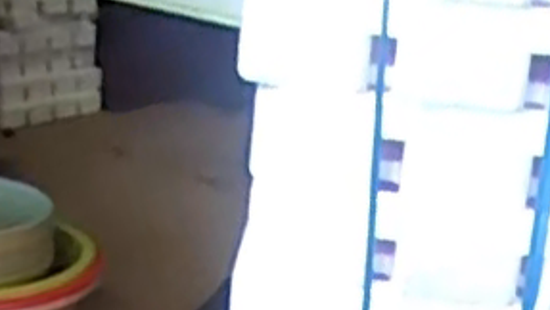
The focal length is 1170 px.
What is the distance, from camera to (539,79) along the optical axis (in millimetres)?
680

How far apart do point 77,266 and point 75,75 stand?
4.544ft

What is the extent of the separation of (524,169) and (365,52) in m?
0.116

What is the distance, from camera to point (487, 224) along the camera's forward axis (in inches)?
27.44

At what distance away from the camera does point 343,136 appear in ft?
2.373

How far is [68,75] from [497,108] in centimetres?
223.9

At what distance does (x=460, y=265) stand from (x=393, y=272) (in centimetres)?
4.0

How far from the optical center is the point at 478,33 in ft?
2.173

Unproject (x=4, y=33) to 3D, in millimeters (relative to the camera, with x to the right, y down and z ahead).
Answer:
(-574, -258, 2497)

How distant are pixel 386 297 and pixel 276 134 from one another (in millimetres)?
120

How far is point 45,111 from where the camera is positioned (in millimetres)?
2747

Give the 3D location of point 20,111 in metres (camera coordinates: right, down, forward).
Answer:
(-0.601, -0.102, 2.766)

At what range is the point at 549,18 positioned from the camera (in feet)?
2.190

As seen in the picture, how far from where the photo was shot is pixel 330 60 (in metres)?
0.702

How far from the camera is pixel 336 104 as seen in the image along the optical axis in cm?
71.3

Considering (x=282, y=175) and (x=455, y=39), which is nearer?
(x=455, y=39)

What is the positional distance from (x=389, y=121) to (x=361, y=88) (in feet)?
0.114

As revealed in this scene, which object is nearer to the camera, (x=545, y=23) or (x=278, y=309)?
(x=545, y=23)

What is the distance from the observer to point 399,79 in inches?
26.01

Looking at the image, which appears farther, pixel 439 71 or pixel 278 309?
pixel 278 309

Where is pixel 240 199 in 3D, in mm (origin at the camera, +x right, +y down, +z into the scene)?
(-82, 107, 2772)
